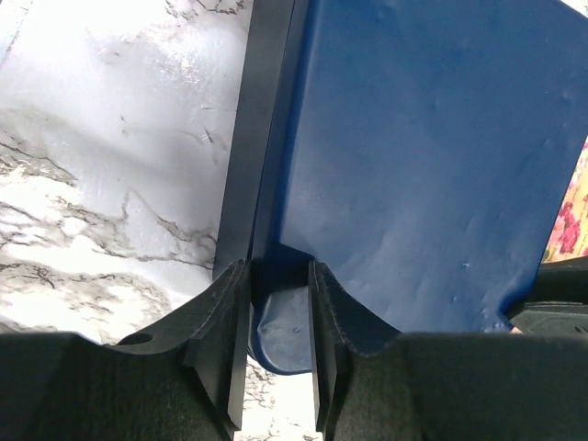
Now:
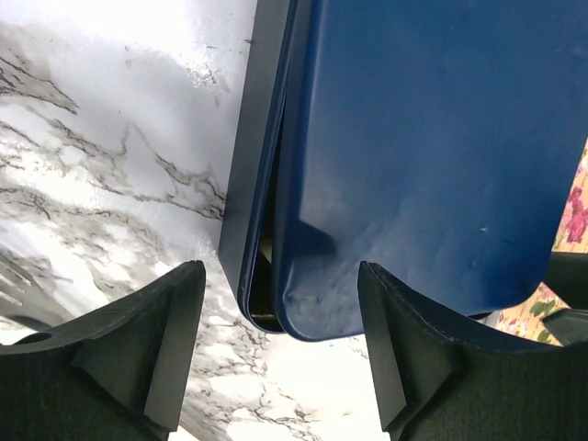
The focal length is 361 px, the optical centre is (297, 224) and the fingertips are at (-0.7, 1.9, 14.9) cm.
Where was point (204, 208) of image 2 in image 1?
[207, 261]
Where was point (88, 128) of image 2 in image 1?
[88, 198]
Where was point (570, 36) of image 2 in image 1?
[558, 80]
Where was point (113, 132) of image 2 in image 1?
[113, 200]
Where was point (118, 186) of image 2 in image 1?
[120, 250]
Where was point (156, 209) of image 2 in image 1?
[160, 268]
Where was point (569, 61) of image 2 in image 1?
[556, 103]
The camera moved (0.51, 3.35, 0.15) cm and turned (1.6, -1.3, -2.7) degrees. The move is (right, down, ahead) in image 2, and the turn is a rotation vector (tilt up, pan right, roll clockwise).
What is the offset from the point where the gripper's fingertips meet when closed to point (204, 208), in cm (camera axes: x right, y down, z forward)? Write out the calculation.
In image 1: (207, 261)
Lens distortion: small
Without the rotation = (207, 261) rotated by (-1.6, 1.3, 2.7) degrees = (214, 267)
Parallax in y = 267 − 208 = 59 px
Pixels from centre = 267 − 224 = 43 px
Depth = (focal length × move down − pixels from centre × move ahead) / parallax = (361 × 3.35 − 43 × 0.15) / 59 = (1209.35 − 6.45) / 59 = 1202.9 / 59 = 20.4 cm
Right of the camera = (x − centre x) × depth / focal length = (204 − 297) × 20.4 / 361 = -5.3 cm
Down from the camera = (y − centre y) × depth / focal length = (208 − 224) × 20.4 / 361 = -0.9 cm
Offset = (right, down, depth) − fingertips = (-5.3, -0.9, 20.4) − (-0.7, 1.9, 14.9) = (-4.6, -2.8, 5.5) cm
Would the fingertips close on that exact spot? no
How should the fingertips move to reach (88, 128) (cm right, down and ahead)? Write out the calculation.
In image 1: (88, 198)
Lens distortion: small
Without the rotation = (88, 198) rotated by (-1.6, 1.3, 2.7) degrees = (100, 199)
Parallax in y = 199 − 128 = 71 px
Pixels from centre = 199 − 224 = -25 px
Depth = (focal length × move down − pixels from centre × move ahead) / parallax = (361 × 3.35 − (-25) × 0.15) / 71 = (1209.35 − (-3.75)) / 71 = 1213.1 / 71 = 17.1 cm
Right of the camera = (x − centre x) × depth / focal length = (88 − 297) × 17.1 / 361 = -9.9 cm
Down from the camera = (y − centre y) × depth / focal length = (128 − 224) × 17.1 / 361 = -4.5 cm
Offset = (right, down, depth) − fingertips = (-9.9, -4.5, 17.1) − (-0.7, 1.9, 14.9) = (-9.2, -6.4, 2.2) cm
Would the fingertips close on that exact spot? no
